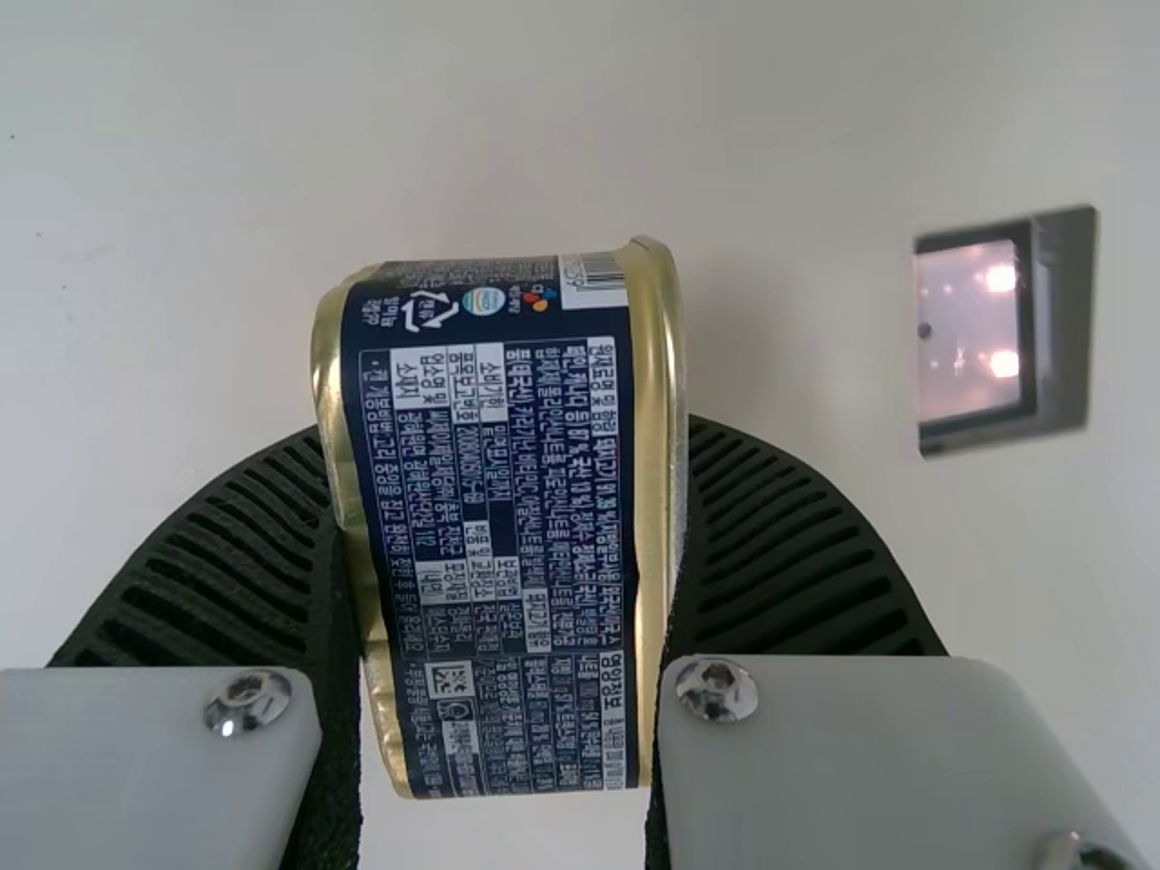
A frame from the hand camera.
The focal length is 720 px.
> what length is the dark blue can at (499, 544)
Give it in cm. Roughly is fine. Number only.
8
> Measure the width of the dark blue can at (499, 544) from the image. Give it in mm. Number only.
44
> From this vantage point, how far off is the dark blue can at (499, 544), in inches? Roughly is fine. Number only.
4
